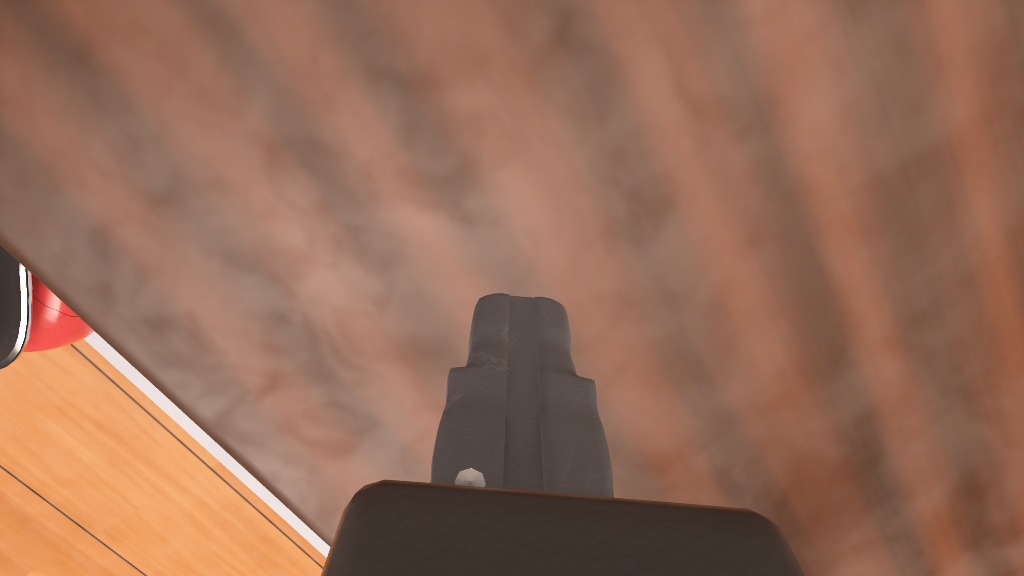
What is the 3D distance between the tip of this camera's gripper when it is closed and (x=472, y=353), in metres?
0.03

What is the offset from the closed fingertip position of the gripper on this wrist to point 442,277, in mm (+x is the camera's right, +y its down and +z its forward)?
(-28, -13, 96)

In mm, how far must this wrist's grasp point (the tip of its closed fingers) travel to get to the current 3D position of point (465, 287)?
101

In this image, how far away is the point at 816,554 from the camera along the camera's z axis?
0.36 metres

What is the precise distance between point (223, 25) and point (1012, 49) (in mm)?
269

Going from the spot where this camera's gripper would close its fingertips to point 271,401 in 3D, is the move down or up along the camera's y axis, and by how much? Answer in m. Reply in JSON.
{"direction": "down", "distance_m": 0.037}

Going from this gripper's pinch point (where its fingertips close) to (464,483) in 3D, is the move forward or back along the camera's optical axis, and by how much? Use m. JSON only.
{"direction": "back", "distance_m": 0.116}

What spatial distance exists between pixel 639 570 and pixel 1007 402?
14.08 inches

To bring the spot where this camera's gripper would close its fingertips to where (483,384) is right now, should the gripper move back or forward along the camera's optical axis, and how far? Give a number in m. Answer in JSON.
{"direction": "back", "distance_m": 0.044}

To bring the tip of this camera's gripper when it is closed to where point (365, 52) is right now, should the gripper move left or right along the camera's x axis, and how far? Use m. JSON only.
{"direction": "left", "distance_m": 0.049}

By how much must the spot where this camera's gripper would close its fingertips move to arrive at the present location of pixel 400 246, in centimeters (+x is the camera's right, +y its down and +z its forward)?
(-4.3, -2.5, 8.9)

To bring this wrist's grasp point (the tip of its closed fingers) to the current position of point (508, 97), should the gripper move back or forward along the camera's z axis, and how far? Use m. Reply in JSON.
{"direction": "forward", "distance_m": 0.068}

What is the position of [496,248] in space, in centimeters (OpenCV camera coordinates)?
(-0.6, -1.5, 26.1)

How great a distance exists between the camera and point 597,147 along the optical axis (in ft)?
0.81

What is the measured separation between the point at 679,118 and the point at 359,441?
18.3 cm

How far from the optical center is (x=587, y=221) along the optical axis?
26.0cm

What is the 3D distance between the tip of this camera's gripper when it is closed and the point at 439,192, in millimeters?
96

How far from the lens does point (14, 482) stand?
1.23 metres

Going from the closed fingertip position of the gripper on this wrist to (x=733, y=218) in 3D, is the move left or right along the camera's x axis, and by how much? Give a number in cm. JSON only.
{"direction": "right", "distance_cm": 8.3}

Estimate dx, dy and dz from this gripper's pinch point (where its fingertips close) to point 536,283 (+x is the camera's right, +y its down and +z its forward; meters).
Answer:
(0.008, -0.011, 0.101)
